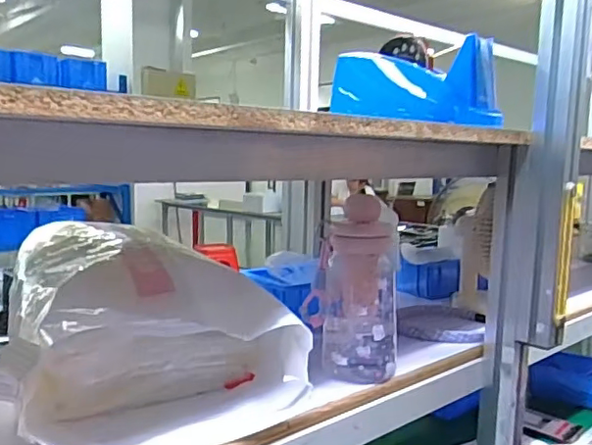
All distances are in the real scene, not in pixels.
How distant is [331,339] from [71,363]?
0.260m

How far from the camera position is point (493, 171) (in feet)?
2.242

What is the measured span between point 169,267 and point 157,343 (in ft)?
0.231

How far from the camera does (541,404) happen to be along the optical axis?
1.068 metres

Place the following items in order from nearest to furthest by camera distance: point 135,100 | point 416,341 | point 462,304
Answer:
1. point 135,100
2. point 416,341
3. point 462,304

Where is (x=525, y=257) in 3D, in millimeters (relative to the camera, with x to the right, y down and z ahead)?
(261, 39, 657)

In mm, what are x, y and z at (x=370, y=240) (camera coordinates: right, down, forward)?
(76, 19, 592)

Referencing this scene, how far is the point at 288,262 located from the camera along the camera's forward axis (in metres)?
0.846

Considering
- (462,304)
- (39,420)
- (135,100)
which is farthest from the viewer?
(462,304)

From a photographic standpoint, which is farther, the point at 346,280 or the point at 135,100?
the point at 346,280

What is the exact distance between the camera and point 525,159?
65.0 centimetres

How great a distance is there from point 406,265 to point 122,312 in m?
0.589

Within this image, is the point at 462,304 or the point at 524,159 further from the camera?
the point at 462,304

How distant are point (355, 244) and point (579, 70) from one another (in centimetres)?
31.3

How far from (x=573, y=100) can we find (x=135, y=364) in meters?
0.520

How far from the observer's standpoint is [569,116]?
622mm

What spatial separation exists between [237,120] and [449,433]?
78.7cm

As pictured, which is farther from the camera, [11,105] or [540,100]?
[540,100]

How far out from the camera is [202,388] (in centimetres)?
56.5

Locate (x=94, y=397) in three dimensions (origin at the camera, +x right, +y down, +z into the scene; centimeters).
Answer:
(-17.0, 14.8, 48.8)

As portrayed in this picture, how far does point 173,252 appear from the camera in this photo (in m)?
0.558

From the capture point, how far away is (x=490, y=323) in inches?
27.57

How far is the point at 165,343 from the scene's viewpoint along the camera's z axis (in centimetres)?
52.2
